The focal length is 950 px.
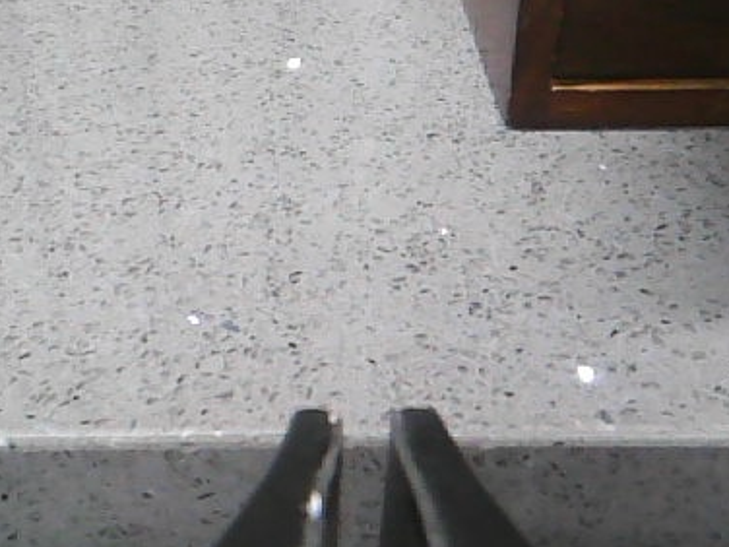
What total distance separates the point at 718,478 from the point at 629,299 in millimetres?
45

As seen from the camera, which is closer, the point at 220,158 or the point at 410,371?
the point at 410,371

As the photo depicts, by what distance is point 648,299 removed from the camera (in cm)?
22.3

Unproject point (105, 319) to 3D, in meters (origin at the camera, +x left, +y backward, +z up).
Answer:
(0.059, -0.219, -0.010)

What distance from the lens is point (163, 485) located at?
0.637 feet

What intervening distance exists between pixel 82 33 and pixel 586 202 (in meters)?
0.19

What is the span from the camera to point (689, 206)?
0.25m

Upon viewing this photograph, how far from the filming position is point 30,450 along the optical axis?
189 millimetres

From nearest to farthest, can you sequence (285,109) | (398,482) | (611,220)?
(398,482) → (611,220) → (285,109)

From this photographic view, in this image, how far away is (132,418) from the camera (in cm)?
19.6

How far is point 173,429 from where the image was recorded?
194 mm

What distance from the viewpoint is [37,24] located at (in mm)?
338

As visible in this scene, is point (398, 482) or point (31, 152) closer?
point (398, 482)

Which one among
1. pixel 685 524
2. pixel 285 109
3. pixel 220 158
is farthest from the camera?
pixel 285 109

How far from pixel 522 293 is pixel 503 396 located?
32 millimetres

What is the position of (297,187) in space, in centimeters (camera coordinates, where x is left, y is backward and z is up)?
(1.8, -25.8, 2.3)

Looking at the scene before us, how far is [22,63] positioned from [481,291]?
18.2cm

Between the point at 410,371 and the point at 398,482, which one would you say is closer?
the point at 398,482

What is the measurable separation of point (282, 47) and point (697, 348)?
179mm

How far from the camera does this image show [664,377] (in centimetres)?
20.5

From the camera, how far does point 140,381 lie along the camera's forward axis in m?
0.20

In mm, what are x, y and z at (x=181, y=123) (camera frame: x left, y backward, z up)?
(55, -284, 45)

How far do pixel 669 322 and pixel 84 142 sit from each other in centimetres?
16.8
